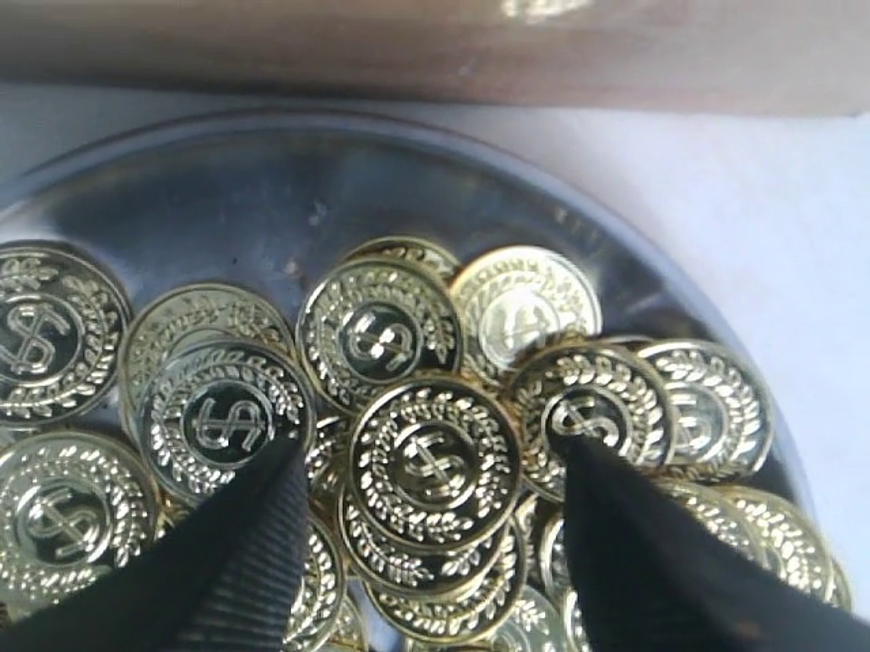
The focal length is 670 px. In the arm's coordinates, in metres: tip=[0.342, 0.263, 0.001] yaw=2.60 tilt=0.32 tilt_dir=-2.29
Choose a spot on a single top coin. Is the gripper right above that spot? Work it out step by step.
Single top coin: at (435, 462)
Where the gripper would land: (439, 479)
Error right in the image ≈ -0.001 m
Error up in the image ≈ 0.003 m
Image right, in the arm's axes = (cos(yaw), sin(yaw)) = (cos(2.60), sin(2.60)) = (-0.857, 0.516)
Image up, in the arm's axes = (-sin(yaw), cos(yaw)) = (-0.516, -0.857)
Move = error right · image right + error up · image up = -0.001 · (-0.857, 0.516) + 0.003 · (-0.516, -0.857) = (-0.001, -0.003) m
Goal = tip + move = (0.342, 0.263) + (-0.001, -0.003) = (0.341, 0.260) m
Length of the move = √((-0.001)² + (-0.003)²) = 0.003 m
Lined up (within 0.02 m)? 0.003 < 0.02, so yes
